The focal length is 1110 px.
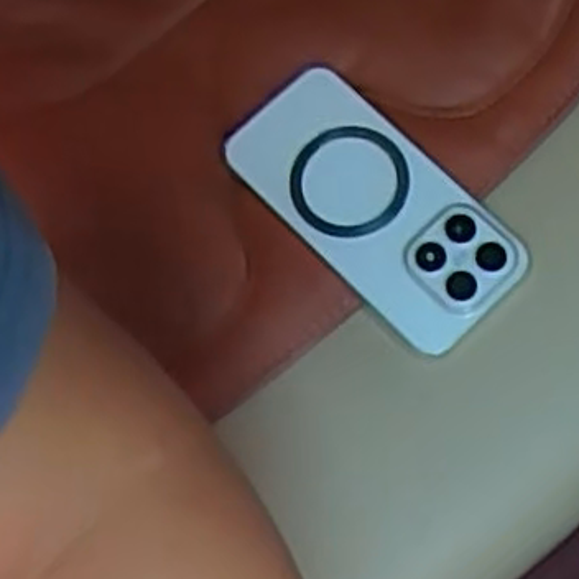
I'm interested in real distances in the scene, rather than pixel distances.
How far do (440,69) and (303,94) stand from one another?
2.90 inches

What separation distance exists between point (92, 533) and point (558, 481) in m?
0.278

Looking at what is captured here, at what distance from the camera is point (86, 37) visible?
2.106 ft

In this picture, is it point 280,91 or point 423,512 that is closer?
point 423,512

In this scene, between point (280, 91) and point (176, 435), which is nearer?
point (176, 435)

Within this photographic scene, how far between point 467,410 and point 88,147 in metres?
0.238

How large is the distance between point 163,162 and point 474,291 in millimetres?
173

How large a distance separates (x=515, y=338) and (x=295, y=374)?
0.345ft

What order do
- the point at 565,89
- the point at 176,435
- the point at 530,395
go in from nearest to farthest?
1. the point at 176,435
2. the point at 530,395
3. the point at 565,89

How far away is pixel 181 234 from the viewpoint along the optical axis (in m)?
0.550

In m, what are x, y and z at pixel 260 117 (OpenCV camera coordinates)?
(-0.014, -0.087, 0.560)

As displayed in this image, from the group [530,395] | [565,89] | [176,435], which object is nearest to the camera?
[176,435]

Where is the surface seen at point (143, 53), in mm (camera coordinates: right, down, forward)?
(-82, -133, 627)

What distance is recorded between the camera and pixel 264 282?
0.541 meters

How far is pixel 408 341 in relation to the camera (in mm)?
518

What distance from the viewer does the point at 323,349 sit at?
530 millimetres

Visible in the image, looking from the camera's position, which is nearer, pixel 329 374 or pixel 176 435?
pixel 176 435

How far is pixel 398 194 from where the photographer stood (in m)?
0.537

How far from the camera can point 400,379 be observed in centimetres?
51.6

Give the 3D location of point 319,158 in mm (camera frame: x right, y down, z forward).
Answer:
(15, -64, 542)

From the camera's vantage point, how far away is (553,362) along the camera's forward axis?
1.644 feet

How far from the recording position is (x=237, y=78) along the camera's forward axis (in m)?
0.596

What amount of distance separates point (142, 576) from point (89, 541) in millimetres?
15
